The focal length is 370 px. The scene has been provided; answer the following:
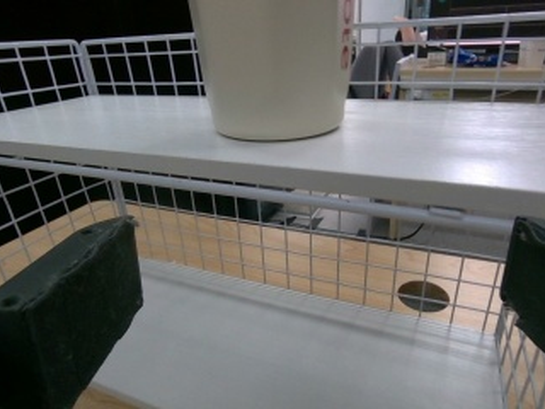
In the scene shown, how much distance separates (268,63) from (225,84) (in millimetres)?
22

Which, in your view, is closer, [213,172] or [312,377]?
[213,172]

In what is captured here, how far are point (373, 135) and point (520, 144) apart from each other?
6.0cm

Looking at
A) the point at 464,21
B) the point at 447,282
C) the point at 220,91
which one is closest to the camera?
the point at 220,91

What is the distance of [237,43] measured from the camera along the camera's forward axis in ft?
0.50

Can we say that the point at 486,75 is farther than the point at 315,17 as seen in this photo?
Yes

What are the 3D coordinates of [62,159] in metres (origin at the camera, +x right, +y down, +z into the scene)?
(-0.107, -0.023, 0.192)

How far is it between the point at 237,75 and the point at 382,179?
7.8 cm

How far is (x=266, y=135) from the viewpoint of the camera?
0.553ft

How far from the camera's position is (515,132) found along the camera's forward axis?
0.16m

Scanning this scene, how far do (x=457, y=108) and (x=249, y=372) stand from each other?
0.23 meters

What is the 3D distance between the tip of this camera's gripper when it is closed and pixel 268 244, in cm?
35.2

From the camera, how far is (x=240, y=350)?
0.30m

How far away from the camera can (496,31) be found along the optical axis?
1669 millimetres

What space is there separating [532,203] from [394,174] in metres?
0.04

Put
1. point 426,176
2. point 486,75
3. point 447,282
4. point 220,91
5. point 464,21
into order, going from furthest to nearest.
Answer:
point 486,75 → point 447,282 → point 464,21 → point 220,91 → point 426,176

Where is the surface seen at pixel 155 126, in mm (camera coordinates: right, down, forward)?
(-67, -45, 217)

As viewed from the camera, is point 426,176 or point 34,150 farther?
point 34,150

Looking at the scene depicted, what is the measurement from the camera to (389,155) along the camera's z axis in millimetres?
143

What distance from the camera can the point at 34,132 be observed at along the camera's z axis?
226mm

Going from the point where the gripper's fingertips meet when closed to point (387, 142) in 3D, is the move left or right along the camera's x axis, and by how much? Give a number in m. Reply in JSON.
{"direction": "right", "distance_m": 0.036}

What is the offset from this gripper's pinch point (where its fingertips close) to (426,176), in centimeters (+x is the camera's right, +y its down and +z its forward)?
(3.8, -1.8, 0.9)

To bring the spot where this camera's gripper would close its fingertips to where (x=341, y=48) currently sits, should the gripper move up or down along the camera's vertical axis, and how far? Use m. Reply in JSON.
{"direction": "up", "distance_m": 0.079}

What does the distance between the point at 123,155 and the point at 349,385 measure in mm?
214

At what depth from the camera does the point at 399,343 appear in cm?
28.9

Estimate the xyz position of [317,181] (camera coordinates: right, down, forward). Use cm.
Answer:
(1.7, -0.8, 13.5)

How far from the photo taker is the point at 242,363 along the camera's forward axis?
28.5 centimetres
